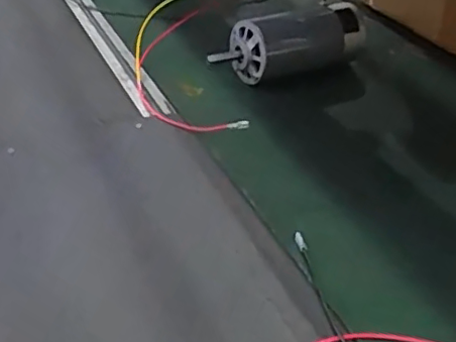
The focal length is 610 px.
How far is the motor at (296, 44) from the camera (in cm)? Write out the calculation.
Opposite edges: (208, 61), (362, 21)
Physical size ≈ 21.0 cm
Size in the image = √((362 - 208)² + (61 - 21)²) = 159 px
Distance from the camera = focal length × physical size / size in the image = 610 × 21.0 / 159 = 80.6 cm
